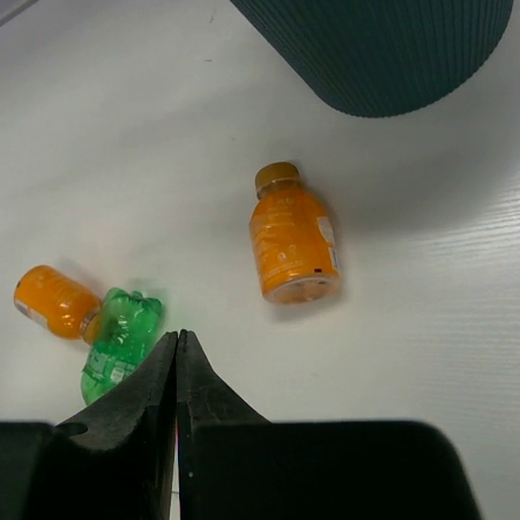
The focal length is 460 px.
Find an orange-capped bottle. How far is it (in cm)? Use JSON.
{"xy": [291, 234], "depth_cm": 35.0}
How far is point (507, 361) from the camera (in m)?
0.31
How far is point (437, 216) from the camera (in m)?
0.34
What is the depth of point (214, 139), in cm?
47.4
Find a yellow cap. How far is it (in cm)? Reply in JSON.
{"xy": [281, 170], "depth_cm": 38.3}
